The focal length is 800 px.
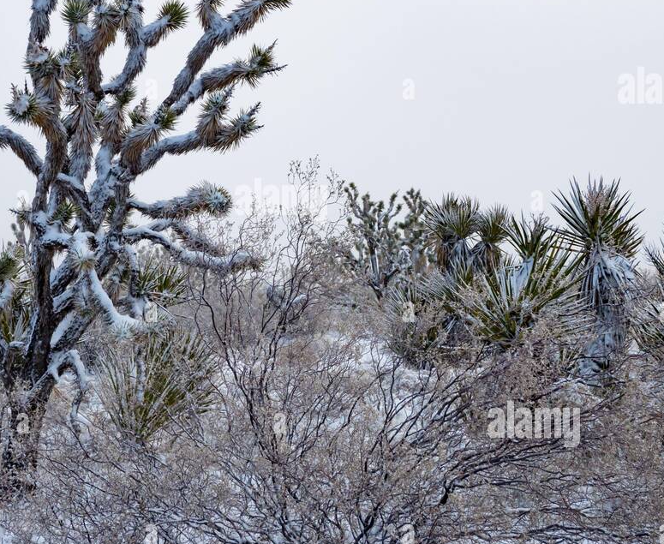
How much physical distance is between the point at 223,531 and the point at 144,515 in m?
0.56

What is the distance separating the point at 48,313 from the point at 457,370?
4.92 meters

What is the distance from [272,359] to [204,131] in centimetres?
386

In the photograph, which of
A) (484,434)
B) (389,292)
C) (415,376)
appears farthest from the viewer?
(389,292)

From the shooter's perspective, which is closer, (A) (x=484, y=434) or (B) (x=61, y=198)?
(A) (x=484, y=434)

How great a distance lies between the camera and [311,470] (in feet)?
16.9

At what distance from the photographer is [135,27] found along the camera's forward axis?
8909mm

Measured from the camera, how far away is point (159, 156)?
8.94m

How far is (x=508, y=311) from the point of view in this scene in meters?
7.88

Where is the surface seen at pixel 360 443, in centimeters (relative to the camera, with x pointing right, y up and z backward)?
(18, -113, -535)

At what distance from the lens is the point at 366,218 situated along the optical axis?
1808 cm

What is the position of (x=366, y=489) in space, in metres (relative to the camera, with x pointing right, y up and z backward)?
(0.21, -1.38, -5.17)

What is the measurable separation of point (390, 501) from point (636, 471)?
1.68 meters

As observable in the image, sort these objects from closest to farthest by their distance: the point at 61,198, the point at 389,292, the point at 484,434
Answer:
1. the point at 484,434
2. the point at 61,198
3. the point at 389,292

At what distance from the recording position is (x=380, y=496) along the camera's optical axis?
5177mm

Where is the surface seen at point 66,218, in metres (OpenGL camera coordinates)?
(-3.15, 0.63, -9.32)

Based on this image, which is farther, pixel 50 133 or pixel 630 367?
pixel 50 133

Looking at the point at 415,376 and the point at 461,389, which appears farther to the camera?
the point at 415,376

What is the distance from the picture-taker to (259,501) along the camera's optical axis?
5408mm

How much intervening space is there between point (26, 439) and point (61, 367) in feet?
7.28

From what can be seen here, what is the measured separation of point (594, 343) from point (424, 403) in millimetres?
3965

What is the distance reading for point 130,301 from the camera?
8637 mm

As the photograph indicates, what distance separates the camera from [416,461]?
5295mm
